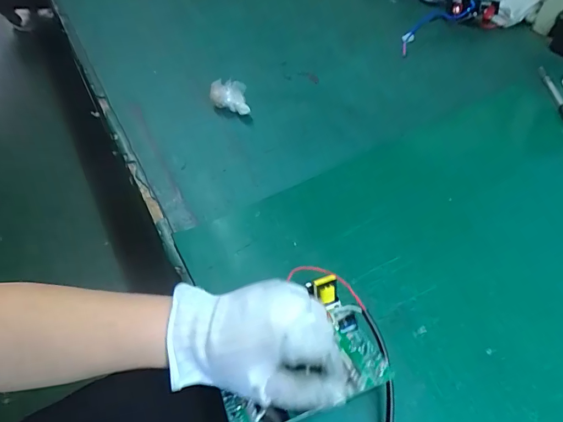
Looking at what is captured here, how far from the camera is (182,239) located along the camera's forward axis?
460 millimetres

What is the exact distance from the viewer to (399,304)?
0.42 m

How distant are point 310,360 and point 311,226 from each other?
217 mm

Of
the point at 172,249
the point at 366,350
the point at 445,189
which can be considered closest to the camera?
the point at 366,350

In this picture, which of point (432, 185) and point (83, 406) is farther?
point (432, 185)

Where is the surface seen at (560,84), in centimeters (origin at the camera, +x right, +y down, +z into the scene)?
(47.3, -21.6, 69.7)

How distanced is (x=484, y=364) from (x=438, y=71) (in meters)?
0.56

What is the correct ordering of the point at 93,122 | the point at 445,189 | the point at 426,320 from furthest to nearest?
1. the point at 93,122
2. the point at 445,189
3. the point at 426,320

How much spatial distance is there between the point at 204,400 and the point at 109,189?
4.754 feet

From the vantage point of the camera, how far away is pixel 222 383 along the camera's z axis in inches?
11.59

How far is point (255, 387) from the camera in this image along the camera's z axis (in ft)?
0.94

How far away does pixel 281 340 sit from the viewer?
0.28 m

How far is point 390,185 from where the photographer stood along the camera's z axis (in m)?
0.52

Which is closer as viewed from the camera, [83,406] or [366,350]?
[366,350]

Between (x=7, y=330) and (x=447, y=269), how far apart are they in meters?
0.43

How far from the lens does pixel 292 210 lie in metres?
0.49

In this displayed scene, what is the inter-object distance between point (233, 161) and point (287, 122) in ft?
0.39

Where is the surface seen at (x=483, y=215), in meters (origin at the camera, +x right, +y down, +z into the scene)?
(0.249, 0.006, 0.503)

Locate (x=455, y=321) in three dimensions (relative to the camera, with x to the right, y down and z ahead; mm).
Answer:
(178, 113, 416)

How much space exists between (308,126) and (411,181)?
0.608 feet

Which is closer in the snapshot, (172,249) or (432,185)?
(172,249)

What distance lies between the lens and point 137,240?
1858mm

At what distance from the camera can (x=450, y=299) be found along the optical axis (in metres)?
0.43
